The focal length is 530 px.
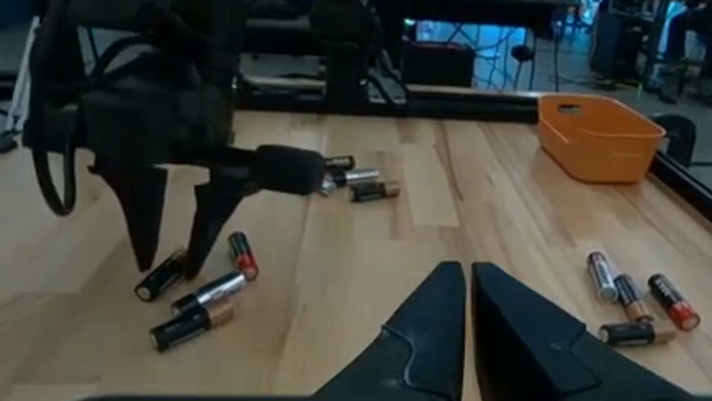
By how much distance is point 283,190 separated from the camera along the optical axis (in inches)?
13.41

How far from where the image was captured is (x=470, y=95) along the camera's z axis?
0.774 meters

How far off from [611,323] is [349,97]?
47.5 centimetres

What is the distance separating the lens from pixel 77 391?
293 mm

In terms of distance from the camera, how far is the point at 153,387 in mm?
296

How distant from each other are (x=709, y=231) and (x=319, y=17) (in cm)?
49.3

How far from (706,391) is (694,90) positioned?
469.0 centimetres

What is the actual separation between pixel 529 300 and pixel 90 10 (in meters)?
0.267

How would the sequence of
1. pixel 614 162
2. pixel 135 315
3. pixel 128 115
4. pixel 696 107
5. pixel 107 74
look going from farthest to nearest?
1. pixel 696 107
2. pixel 614 162
3. pixel 135 315
4. pixel 107 74
5. pixel 128 115

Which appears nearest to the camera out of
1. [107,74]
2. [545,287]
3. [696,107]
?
[107,74]

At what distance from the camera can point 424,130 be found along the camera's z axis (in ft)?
2.256

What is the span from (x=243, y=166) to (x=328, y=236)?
11.4 cm

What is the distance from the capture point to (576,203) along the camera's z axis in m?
0.510

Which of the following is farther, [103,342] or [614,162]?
[614,162]

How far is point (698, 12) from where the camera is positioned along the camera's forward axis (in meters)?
3.966

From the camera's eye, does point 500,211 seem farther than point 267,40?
No

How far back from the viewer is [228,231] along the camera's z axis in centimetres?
44.4

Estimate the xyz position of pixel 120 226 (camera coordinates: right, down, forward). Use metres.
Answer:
(-0.187, 0.021, 0.446)

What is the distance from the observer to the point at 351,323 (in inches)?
13.52

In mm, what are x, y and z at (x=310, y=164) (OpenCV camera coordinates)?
(-28, -23, 341)

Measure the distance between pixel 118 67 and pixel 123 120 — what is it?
1.82 inches

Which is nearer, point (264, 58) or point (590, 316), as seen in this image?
point (590, 316)

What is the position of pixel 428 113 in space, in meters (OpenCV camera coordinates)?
(0.102, -0.121, 0.736)
